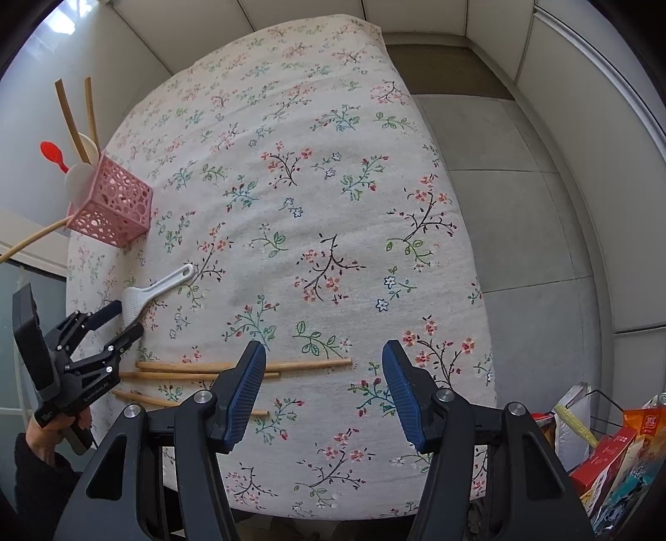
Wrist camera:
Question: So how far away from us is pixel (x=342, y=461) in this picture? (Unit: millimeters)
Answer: ~166 mm

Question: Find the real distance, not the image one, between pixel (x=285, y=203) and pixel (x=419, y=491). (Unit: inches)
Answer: ~10.9 in

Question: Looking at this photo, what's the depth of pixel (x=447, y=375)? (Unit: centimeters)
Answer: ~16.2 cm

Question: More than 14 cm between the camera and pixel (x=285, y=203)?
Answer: Yes

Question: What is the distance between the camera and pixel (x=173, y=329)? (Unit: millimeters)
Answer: ~223 mm

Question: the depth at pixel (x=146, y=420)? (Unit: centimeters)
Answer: ~6.0 cm

